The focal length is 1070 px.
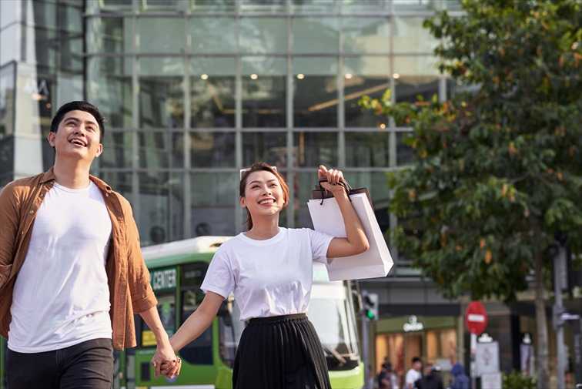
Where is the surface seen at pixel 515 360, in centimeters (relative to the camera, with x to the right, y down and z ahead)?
(758, 559, 3612)

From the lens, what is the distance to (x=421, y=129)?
747 inches

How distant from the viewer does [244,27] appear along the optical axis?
99.7ft

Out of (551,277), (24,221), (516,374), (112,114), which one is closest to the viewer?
(24,221)

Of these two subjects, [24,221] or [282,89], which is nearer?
[24,221]

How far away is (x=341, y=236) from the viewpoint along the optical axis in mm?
5039

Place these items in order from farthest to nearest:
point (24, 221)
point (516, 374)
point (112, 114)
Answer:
1. point (112, 114)
2. point (516, 374)
3. point (24, 221)

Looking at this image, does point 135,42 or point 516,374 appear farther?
point 135,42

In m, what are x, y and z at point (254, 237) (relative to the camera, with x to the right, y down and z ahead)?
(-0.17, 0.20, 4.96)

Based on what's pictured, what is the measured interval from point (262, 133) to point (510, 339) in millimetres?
11803

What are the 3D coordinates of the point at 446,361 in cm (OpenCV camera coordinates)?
(489, 527, 3375)

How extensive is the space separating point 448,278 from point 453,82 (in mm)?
12502

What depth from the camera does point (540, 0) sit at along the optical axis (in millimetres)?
19391

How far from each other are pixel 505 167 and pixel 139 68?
47.9 ft

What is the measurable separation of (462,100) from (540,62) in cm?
188

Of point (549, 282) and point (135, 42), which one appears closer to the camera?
point (549, 282)

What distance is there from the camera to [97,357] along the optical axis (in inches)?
177

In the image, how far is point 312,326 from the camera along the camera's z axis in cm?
479

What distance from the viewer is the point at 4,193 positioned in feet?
15.4

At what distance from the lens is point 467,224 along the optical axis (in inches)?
748

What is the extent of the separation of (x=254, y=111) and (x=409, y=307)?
25.3 ft

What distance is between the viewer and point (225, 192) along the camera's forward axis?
3034 centimetres

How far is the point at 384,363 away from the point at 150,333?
14.7 m
